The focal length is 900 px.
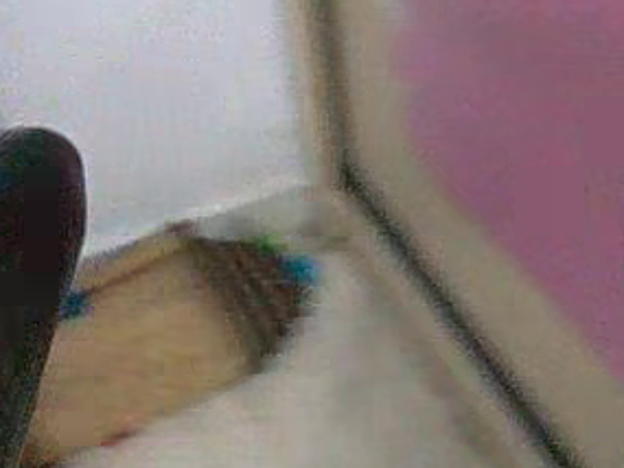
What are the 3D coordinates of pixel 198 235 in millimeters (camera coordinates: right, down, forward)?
(-139, 0, 1099)

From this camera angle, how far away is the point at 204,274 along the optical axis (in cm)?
103.7

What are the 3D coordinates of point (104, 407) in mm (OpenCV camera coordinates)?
(-219, 182, 968)

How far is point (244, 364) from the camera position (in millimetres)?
990

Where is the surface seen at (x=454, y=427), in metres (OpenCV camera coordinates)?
(0.144, 0.193, 0.926)

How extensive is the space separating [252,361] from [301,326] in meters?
0.078

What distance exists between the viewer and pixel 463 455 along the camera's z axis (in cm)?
90.4

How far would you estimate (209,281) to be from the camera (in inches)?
40.60

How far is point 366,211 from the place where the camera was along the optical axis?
3.420ft

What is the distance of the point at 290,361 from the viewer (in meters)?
1.009

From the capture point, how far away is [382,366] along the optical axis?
3.240 ft

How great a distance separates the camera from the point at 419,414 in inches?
37.06

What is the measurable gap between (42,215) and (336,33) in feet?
2.807

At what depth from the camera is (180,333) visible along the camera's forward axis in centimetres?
99.2
